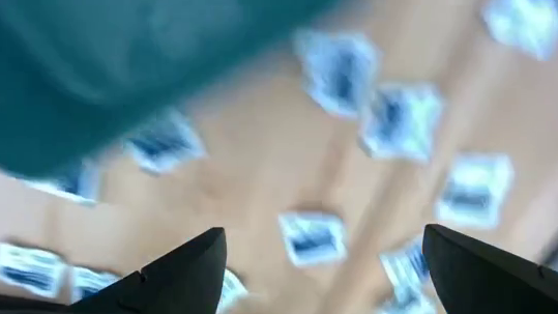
**Question:** Give the lateral move that would center the gripper on the thin white packet seen at (30, 267).
**Answer:** I'd say 22.7 centimeters left.

**Question:** how far till the fingertips are even with the thin white packet seen at (30, 267)
**Answer:** 13.6 centimeters more.

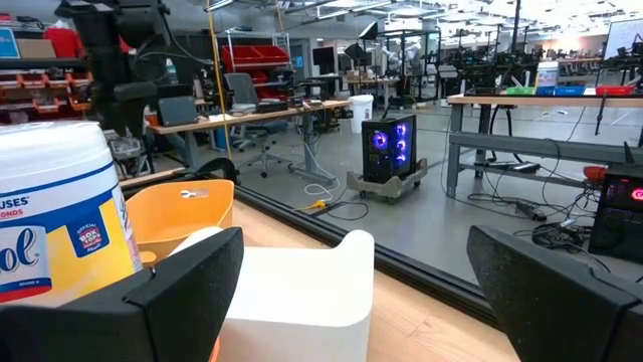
**Question:** Give the lateral move that would center the gripper on the dark blue label seen at (85, 229).
**Answer:** I'd say 13.2 centimeters left.

**Question:** how far till the fingertips are even with the dark blue label seen at (85, 229)
**Answer:** 5.1 centimeters more.

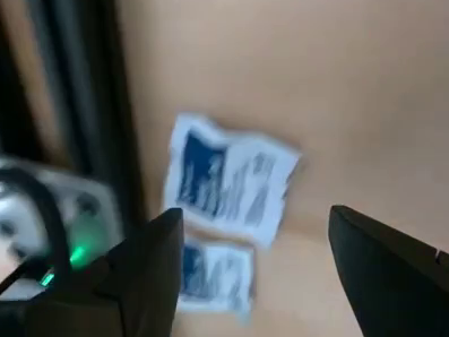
**Question:** Give the lateral move that would center the gripper on the blue-and-white packet seen at (231, 166).
**Answer:** I'd say 0.6 centimeters left.

**Question:** how far till the fingertips are even with the blue-and-white packet seen at (231, 166)
**Answer:** 2.6 centimeters more.

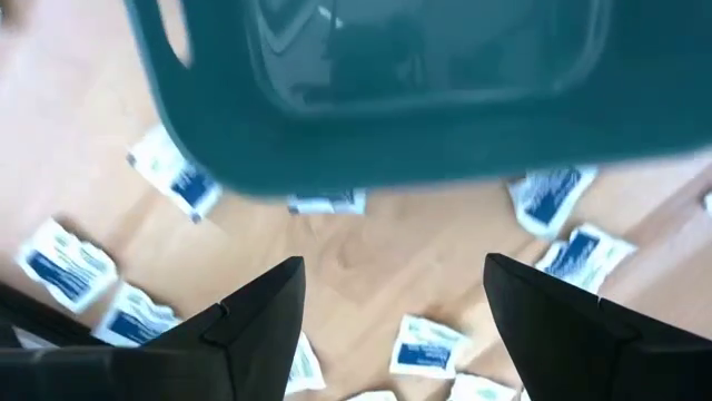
**Question:** Give the lateral move that would center the gripper on the dark blue label seen at (416, 354).
**Answer:** I'd say 3.0 centimeters right.

**Question:** how far till the fingertips are even with the dark blue label seen at (416, 354)
**Answer:** 10.3 centimeters more.

